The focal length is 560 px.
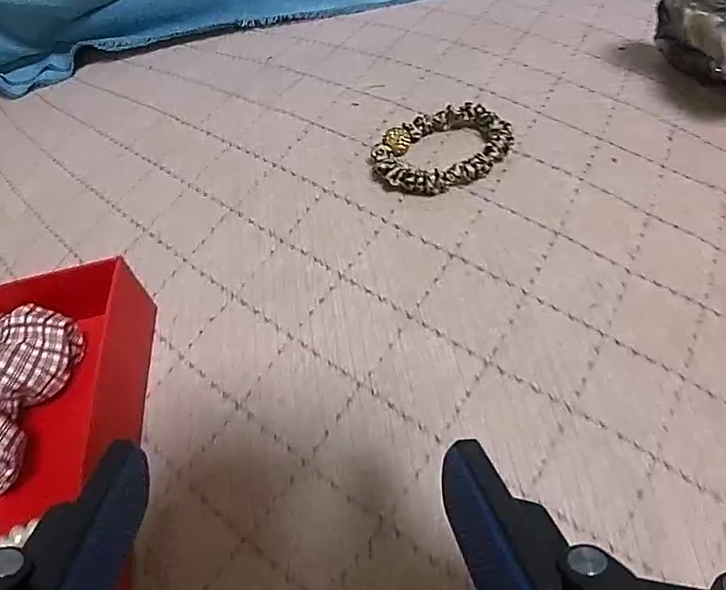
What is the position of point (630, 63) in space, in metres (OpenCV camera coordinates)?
(0.159, -0.133, 0.280)

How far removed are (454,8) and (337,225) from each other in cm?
20.3

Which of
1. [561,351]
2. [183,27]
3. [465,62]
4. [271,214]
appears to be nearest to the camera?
[561,351]

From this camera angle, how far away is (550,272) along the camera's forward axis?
211 mm

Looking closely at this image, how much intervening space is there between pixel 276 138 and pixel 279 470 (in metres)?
0.176

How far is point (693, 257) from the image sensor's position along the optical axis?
203 mm

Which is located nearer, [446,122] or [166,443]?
[166,443]

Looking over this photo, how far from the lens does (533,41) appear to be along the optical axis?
302mm

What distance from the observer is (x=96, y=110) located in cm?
34.9

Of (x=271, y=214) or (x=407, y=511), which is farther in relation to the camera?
(x=271, y=214)

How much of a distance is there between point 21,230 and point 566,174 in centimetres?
29.8

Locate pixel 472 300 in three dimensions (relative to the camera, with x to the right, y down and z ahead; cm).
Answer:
(4.2, 0.2, 21.0)

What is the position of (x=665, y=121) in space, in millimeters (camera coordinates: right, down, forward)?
(159, -89, 249)

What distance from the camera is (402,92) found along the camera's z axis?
0.289 meters

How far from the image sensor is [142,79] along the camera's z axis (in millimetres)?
359

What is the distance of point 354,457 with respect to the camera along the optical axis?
7.10 inches

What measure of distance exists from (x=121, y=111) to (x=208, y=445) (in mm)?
256

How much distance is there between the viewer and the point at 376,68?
1.008ft

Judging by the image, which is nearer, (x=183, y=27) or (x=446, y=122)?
(x=446, y=122)

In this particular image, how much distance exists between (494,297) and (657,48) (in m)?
0.216

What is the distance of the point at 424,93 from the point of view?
0.938 feet

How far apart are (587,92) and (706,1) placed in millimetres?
87

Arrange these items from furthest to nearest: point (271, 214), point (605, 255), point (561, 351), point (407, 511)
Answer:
point (271, 214) → point (605, 255) → point (561, 351) → point (407, 511)
